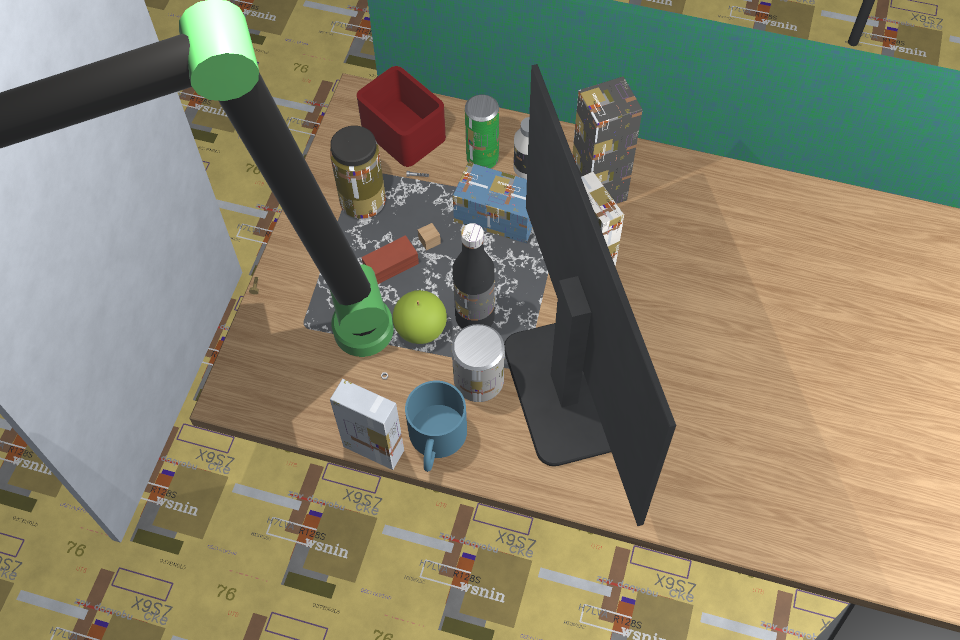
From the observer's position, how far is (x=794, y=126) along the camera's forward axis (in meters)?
2.070

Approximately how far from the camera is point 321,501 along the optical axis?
2538mm

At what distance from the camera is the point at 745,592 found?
2432mm

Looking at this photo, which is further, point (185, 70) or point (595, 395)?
point (595, 395)

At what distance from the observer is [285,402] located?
172.7 cm

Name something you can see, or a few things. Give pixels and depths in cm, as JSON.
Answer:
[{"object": "box", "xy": [368, 424], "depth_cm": 156.1}, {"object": "bin", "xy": [404, 112], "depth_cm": 198.2}]

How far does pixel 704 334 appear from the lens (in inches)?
69.84

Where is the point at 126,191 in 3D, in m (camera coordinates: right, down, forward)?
(-0.641, -0.233, 2.137)

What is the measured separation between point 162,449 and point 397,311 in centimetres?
108.8

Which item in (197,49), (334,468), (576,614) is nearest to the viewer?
(197,49)

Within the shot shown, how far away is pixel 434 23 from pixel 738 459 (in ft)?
3.141

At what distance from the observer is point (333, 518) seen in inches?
99.18

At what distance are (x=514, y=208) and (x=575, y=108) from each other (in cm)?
47.2

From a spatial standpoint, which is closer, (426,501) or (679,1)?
(426,501)

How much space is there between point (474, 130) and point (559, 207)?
367 millimetres

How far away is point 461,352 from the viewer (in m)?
1.640

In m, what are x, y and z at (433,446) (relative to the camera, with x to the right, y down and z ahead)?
(-0.065, 0.177, 1.645)

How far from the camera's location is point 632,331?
1.296 m
